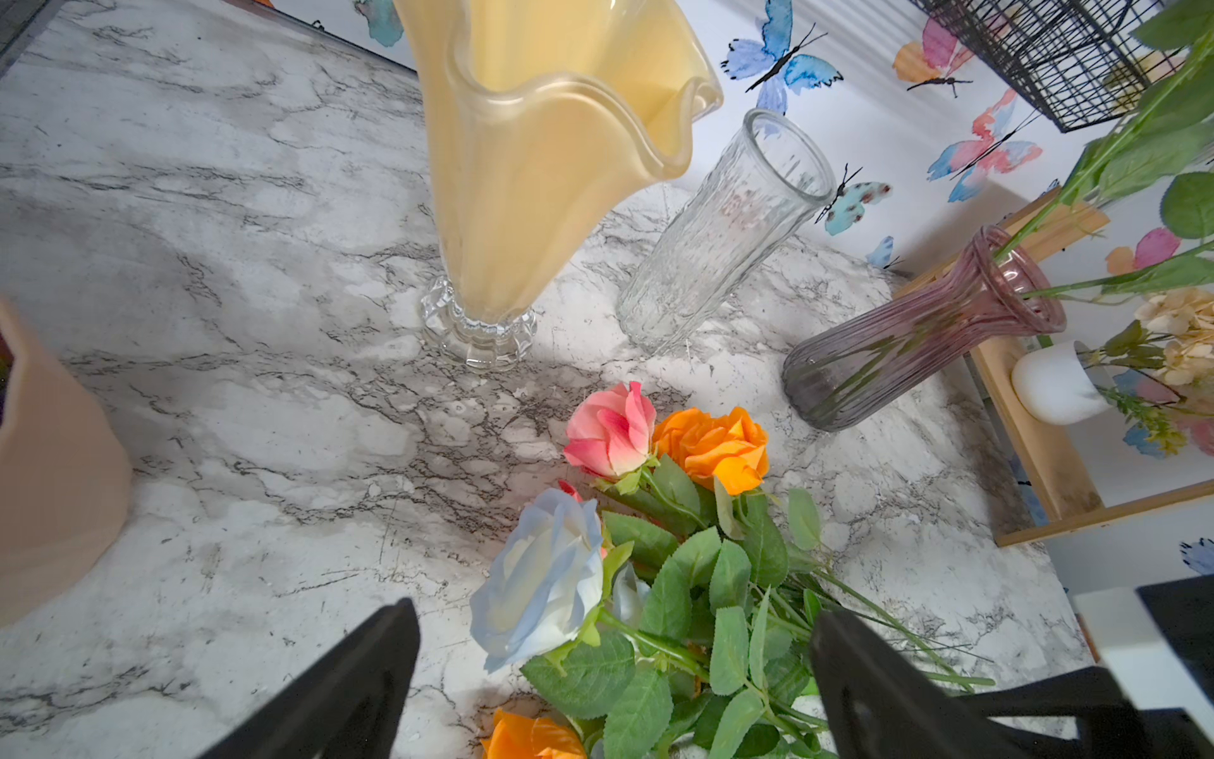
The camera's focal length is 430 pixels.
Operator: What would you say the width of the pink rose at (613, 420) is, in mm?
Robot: 52 mm.
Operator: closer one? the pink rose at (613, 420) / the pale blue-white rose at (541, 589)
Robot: The pale blue-white rose.
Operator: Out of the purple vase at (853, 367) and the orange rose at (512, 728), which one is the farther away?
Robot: The purple vase.
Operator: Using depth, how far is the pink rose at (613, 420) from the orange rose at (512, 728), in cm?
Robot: 16.1 cm.
